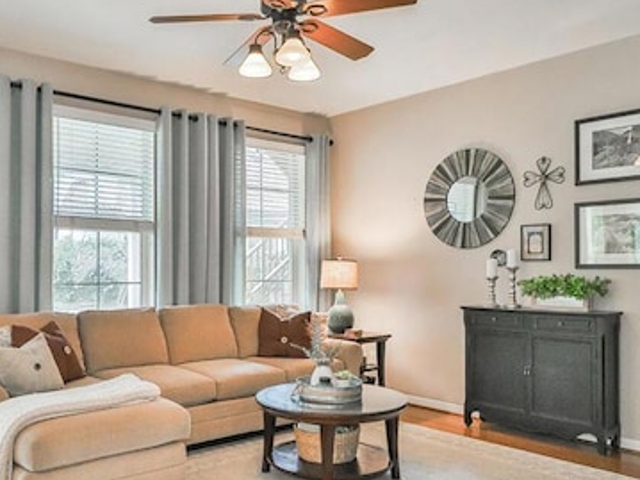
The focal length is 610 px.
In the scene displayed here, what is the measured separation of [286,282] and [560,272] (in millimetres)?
2556

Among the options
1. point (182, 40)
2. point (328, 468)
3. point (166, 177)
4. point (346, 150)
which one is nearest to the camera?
point (328, 468)

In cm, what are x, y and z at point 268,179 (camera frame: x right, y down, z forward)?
(-52, -59, 610)

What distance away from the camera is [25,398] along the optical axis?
2.87 metres

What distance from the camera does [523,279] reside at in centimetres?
510

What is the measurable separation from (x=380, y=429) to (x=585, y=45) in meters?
3.17

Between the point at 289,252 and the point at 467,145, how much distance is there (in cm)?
198

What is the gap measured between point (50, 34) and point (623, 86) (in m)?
3.97

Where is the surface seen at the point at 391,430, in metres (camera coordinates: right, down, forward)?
(0.41, 1.11, 3.56)

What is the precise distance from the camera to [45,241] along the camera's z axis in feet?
14.3

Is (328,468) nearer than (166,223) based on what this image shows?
Yes

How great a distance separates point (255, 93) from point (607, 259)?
3200mm

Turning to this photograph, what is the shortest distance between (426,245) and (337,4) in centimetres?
311

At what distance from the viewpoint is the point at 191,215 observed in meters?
5.21

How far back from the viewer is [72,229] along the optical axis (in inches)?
183

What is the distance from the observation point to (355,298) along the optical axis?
6355mm

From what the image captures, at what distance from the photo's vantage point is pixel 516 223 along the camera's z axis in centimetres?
517

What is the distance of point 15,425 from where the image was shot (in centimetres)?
261

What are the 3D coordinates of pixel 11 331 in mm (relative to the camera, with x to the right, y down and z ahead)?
(-1862, 546, 3506)

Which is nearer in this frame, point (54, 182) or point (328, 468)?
point (328, 468)

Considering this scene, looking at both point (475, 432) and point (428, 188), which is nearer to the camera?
point (475, 432)

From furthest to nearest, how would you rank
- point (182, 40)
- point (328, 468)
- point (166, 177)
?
point (166, 177)
point (182, 40)
point (328, 468)

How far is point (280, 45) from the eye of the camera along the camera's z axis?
329cm
